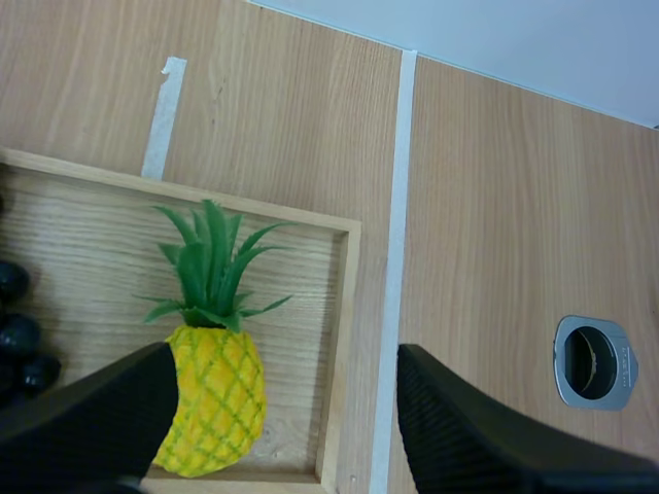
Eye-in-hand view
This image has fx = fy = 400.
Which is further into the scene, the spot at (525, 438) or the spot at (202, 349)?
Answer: the spot at (202, 349)
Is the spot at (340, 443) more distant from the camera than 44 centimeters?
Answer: no
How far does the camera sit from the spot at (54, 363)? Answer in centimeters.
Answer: about 19 centimeters
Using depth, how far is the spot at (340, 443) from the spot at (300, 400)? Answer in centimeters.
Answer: about 4 centimeters
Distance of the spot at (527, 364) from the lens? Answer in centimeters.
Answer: about 29 centimeters
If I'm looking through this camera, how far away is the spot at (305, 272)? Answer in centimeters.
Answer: about 25 centimeters
